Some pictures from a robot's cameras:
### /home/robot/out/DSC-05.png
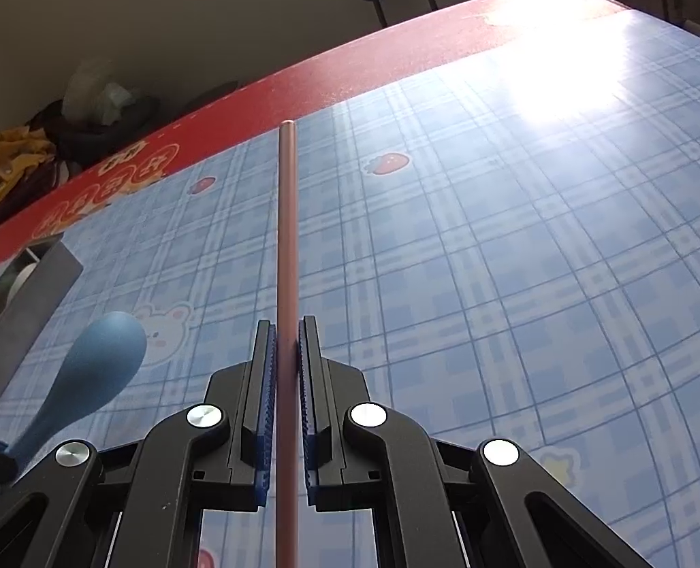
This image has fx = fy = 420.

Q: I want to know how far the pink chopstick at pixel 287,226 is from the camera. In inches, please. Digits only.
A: 5.8
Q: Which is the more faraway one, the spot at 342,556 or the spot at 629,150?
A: spot at 629,150
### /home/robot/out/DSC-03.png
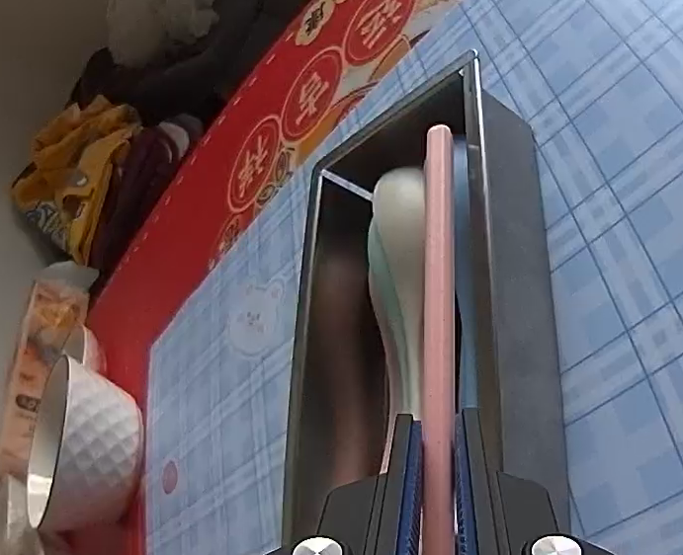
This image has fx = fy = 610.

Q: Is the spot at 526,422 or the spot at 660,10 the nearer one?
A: spot at 526,422
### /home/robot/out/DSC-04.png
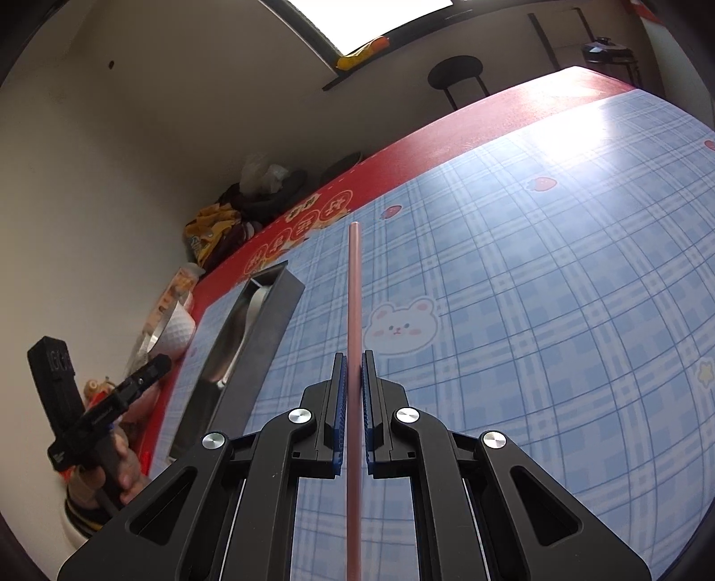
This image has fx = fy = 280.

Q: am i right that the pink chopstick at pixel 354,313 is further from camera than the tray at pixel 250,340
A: No
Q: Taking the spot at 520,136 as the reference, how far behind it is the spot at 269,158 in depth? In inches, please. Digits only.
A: 31.2
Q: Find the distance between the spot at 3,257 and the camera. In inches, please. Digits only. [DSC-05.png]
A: 19.4
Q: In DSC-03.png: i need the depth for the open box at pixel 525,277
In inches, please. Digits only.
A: 7.0
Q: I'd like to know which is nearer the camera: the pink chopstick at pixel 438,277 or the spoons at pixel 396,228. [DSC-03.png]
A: pink chopstick
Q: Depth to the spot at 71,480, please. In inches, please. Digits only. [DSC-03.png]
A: 15.6
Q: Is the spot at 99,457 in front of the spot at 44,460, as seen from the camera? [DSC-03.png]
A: Yes
